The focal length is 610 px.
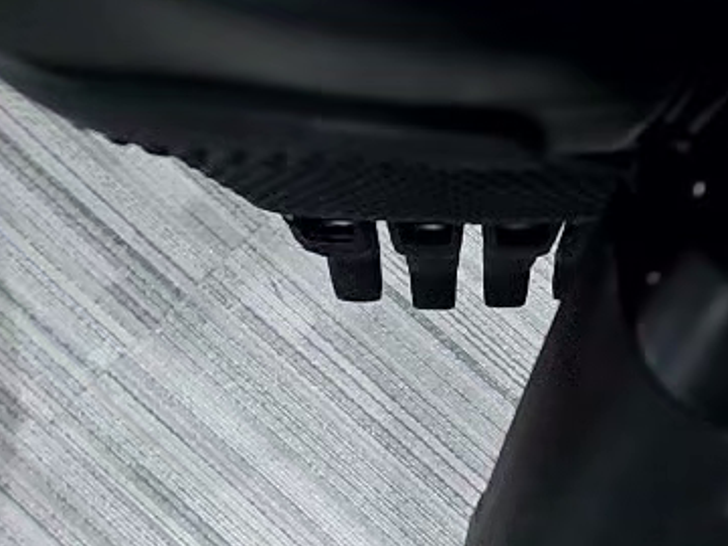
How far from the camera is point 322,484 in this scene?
1.875ft

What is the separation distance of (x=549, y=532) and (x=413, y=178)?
0.044 m

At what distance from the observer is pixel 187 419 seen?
1.982 feet

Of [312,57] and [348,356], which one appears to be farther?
[348,356]

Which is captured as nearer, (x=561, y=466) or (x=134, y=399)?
(x=561, y=466)

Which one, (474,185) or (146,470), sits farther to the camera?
(146,470)

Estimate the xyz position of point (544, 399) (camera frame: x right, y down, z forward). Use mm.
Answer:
(18, 13, 59)

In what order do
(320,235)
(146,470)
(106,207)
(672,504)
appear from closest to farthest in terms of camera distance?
(672,504) → (320,235) → (146,470) → (106,207)

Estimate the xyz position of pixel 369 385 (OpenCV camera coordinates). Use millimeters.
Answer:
(4, 110, 600)

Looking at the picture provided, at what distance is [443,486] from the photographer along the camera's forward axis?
0.560 m

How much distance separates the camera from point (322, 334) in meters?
0.622

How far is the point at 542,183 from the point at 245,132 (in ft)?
0.107

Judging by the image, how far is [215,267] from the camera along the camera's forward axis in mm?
654

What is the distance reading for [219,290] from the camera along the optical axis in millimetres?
646

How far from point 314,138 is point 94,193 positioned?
67.8 cm

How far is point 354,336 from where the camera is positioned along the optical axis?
618 mm

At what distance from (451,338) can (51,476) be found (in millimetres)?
389

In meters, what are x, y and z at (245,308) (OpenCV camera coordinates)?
(-0.114, 0.037, 0.637)

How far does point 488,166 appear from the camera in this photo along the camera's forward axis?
67 millimetres

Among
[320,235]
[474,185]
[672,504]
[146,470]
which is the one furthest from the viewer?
[146,470]

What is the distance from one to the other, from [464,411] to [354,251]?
0.479m

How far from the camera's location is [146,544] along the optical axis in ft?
1.862

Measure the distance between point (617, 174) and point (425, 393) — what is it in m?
0.544
